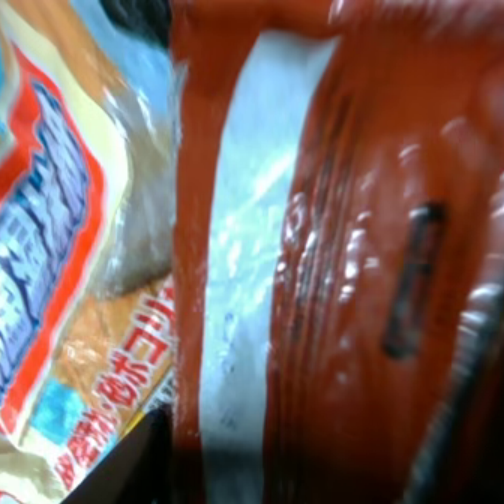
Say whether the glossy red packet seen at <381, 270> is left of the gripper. no
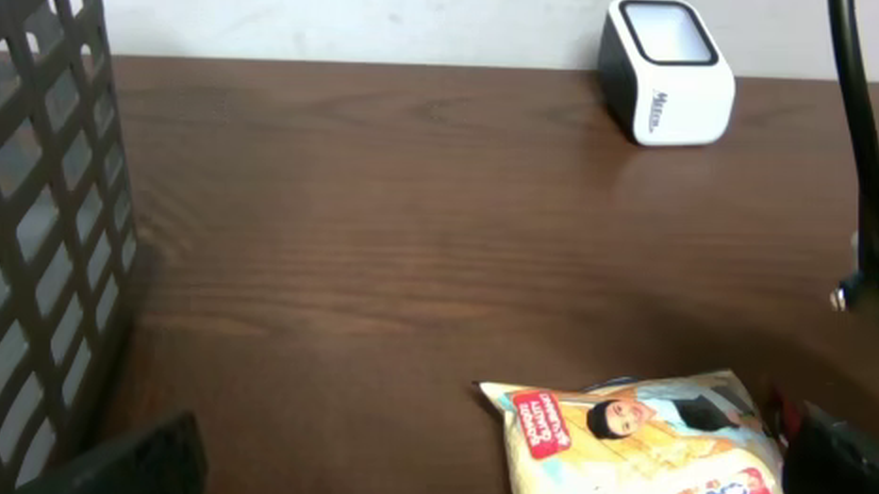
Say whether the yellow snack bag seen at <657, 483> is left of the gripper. no
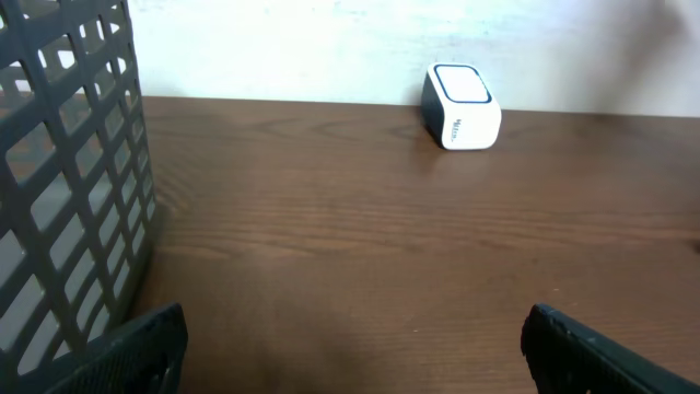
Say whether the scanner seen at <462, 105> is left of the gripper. no
